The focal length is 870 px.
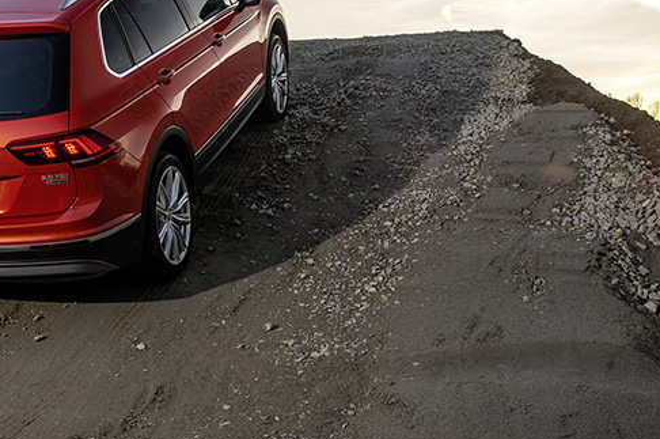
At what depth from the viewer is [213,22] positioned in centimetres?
685

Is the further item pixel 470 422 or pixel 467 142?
pixel 467 142

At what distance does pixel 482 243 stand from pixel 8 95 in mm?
3489

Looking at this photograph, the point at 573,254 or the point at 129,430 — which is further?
the point at 573,254

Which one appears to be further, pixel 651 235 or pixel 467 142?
pixel 467 142

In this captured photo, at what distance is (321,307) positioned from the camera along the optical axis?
580 cm

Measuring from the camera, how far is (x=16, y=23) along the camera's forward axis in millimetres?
4842

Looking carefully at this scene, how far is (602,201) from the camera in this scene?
703 cm

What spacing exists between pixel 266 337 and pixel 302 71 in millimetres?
6025

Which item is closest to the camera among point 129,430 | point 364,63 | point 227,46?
point 129,430

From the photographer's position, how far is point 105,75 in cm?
508

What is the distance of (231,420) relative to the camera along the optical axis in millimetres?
4510

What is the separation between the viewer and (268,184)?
756cm

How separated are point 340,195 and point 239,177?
918mm

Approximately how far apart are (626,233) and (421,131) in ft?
8.52

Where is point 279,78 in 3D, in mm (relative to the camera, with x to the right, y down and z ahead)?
(-522, -1451, 8825)

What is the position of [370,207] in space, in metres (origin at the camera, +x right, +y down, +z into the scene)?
(0.32, -0.11, 7.24)

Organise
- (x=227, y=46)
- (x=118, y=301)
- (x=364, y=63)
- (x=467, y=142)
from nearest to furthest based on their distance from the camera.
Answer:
(x=118, y=301) < (x=227, y=46) < (x=467, y=142) < (x=364, y=63)

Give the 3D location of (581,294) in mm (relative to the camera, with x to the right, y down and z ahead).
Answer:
(1574, 454, 5842)

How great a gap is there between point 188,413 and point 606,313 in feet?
8.77

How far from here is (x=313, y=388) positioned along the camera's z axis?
484cm

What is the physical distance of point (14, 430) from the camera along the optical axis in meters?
4.44

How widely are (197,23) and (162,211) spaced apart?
173cm
